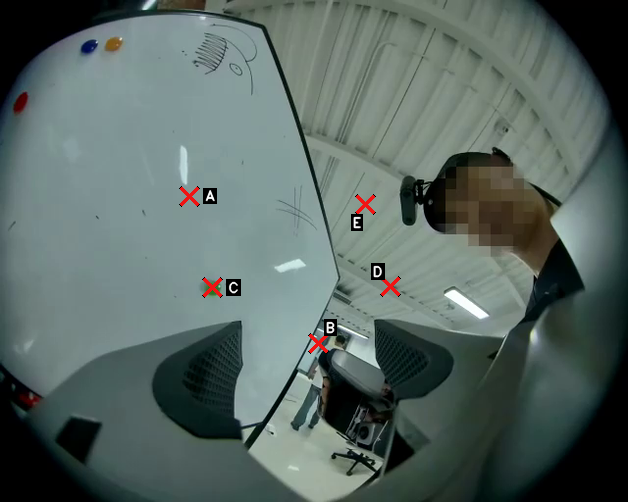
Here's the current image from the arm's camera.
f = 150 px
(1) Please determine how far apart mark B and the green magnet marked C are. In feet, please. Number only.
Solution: 13.7
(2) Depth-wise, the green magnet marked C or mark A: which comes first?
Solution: mark A
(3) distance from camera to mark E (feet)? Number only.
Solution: 5.8
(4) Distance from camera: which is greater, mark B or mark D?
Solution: mark B
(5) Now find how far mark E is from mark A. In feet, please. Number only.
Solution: 6.1
